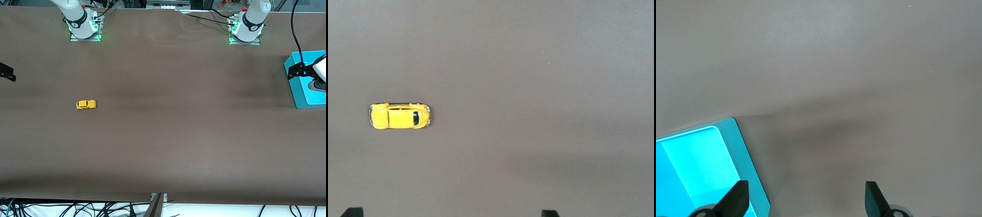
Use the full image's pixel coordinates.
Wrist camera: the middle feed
Query: Current distance from fingertips to the car at (399, 115)? Tell me briefly.
Result: It's 390 millimetres.
